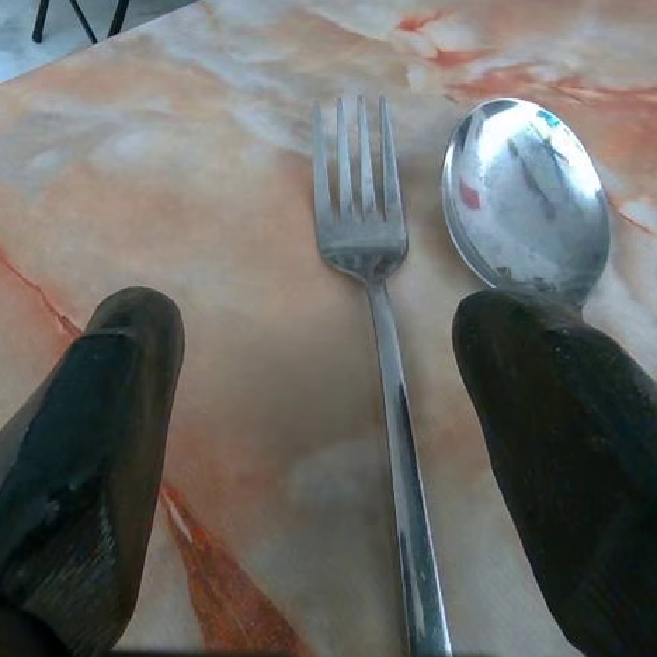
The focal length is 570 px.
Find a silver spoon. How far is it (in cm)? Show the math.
Position in the image: (524, 197)
Opposite edges: (443, 176), (607, 219)
Size in the image = √((607 − 443)² + (219 − 176)²) = 170 px
Physical size ≈ 3.8 cm
Distance = focal length × physical size / size in the image = 570 × 3.8 / 170 = 12.7 cm
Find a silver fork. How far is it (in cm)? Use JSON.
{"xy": [361, 239], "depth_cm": 14.2}
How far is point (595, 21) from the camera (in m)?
0.20
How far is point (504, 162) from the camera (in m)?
0.13
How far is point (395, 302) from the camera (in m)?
0.13
